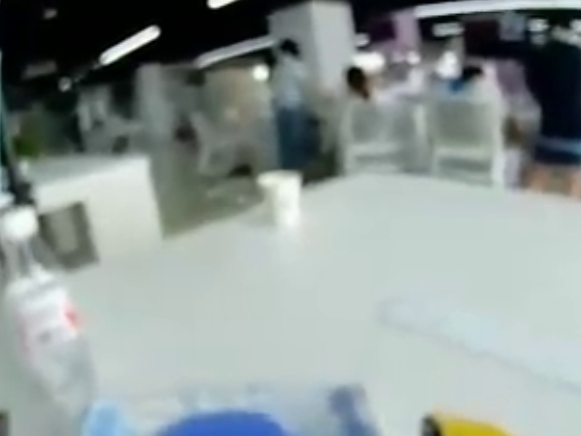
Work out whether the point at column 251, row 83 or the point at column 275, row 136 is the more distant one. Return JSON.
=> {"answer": "point at column 251, row 83"}
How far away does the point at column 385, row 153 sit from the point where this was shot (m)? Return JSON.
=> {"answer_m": 2.9}
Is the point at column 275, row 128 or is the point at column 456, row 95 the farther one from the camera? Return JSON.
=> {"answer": "point at column 275, row 128"}
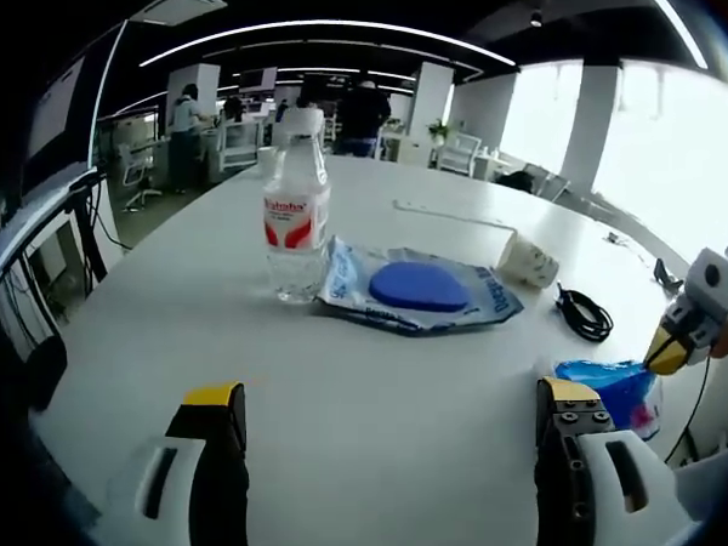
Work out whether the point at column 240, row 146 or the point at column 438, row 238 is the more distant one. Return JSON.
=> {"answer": "point at column 240, row 146"}
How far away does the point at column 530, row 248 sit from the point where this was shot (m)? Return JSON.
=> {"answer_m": 0.3}
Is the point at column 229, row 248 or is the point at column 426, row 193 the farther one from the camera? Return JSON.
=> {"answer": "point at column 426, row 193"}
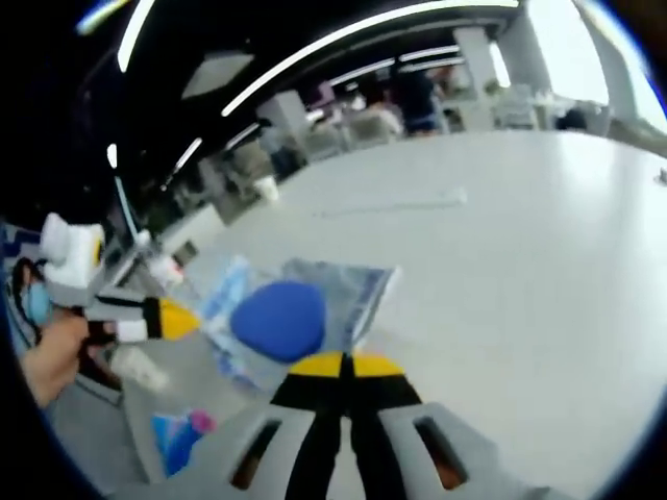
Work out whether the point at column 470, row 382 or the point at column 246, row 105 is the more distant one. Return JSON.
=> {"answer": "point at column 246, row 105"}
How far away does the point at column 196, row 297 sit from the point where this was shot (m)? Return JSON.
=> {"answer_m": 0.3}
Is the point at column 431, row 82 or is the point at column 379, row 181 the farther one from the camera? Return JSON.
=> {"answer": "point at column 431, row 82"}
